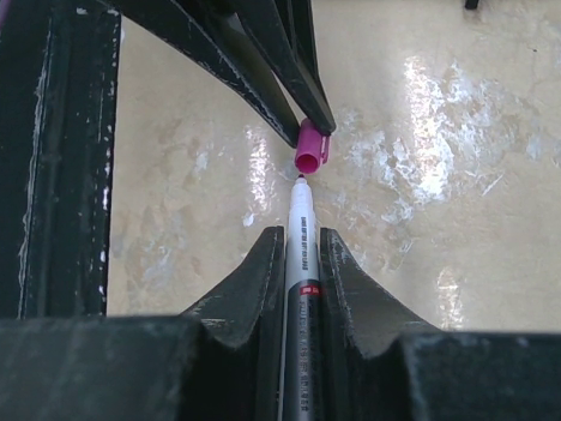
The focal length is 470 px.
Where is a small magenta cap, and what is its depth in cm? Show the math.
Location: (313, 150)
Edges: (298, 145), (329, 150)
Size in the image = sqrt((329 - 298)^2 + (150 - 145)^2) = 31 px
True size ≈ 1.4 cm
Distance from the camera = focal length * true size / size in the image = 470 * 1.4 / 31 = 21.2 cm
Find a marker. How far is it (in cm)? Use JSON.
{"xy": [302, 415], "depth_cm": 9.0}
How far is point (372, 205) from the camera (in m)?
0.33
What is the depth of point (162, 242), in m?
0.34
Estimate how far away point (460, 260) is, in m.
0.31
